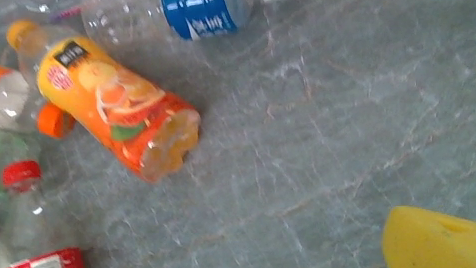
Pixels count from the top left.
Pulling the orange juice bottle seen at <141, 121> toward the side edge of the photo it's closest to: left or right? -> left
Which way should the orange juice bottle seen at <141, 121> slide to get closer to the centre of the photo, right or left? -> right
